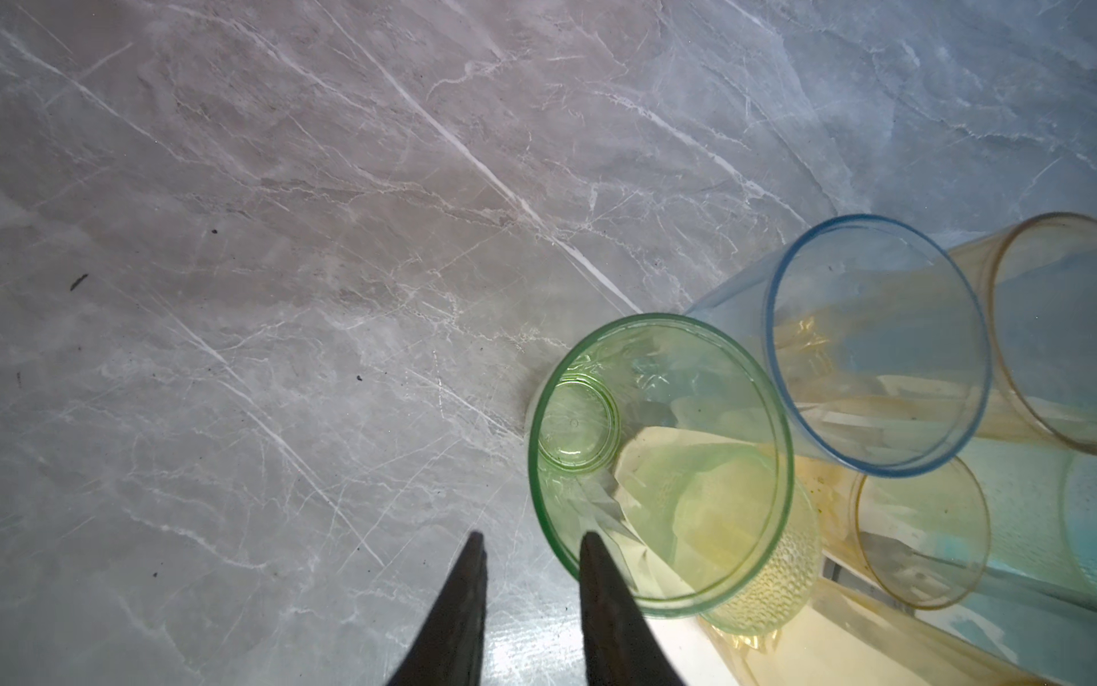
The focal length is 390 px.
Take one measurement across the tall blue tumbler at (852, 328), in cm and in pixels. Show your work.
Physical span ~ 8.3 cm
Opposite edges: (787, 246), (953, 455)
Apparent span = sqrt((953 - 787)**2 + (455 - 246)**2) = 267 px
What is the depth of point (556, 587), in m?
0.24
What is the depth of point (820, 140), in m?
0.30
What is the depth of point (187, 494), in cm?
22.5
